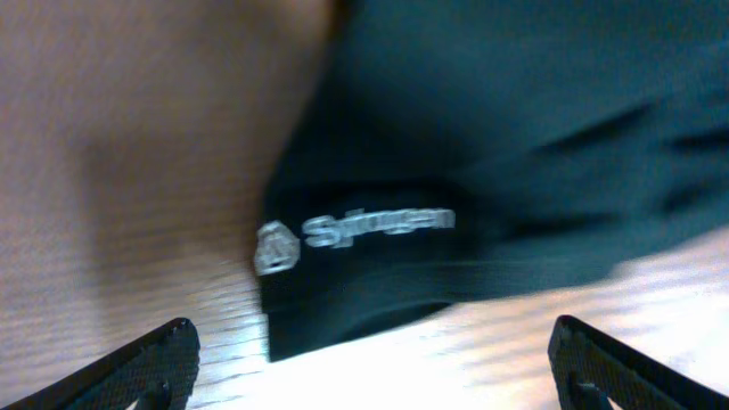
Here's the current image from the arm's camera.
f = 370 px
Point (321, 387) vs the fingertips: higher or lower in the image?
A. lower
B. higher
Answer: A
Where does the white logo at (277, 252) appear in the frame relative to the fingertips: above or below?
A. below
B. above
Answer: B
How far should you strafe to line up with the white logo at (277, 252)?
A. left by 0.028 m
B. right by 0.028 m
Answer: A
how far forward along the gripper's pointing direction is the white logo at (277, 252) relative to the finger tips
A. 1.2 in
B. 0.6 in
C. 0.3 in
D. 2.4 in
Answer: A
